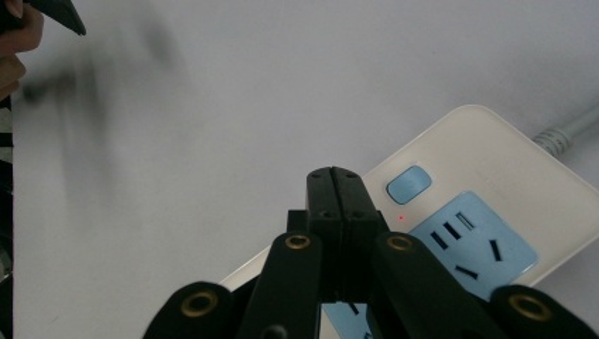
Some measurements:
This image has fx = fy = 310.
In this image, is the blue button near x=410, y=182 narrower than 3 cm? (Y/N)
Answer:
Y.
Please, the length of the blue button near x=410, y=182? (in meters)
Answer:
0.018 m.
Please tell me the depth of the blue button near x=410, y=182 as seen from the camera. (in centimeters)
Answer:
13.2 cm.
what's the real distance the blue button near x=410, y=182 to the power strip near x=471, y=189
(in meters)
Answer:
0.024 m.
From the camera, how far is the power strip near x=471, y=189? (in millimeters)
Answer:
124 mm.
